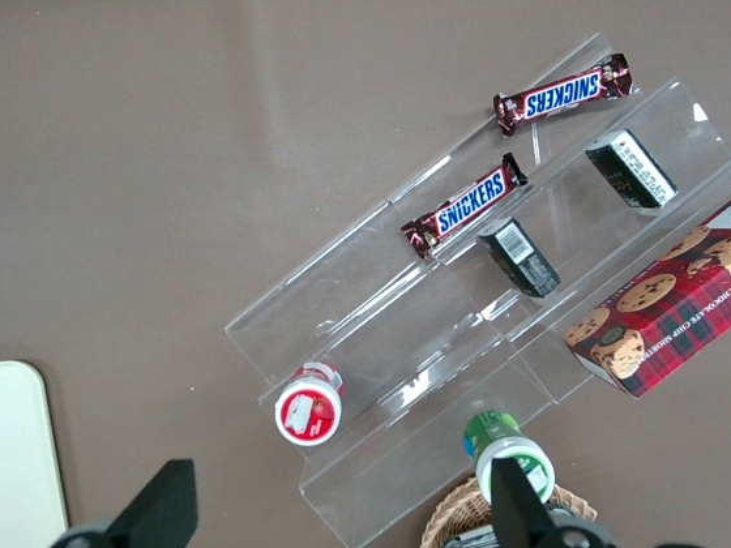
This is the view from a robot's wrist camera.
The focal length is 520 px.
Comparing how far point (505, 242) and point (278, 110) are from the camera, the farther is point (278, 110).
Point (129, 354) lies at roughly sixty centimetres from the camera.
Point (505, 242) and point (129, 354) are forty-four centimetres apart.
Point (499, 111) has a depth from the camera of fifty-four centimetres.
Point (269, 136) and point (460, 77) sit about twenty-two centimetres from each other.
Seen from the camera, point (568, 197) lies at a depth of fifty-eight centimetres.
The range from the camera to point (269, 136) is fifty-eight centimetres.
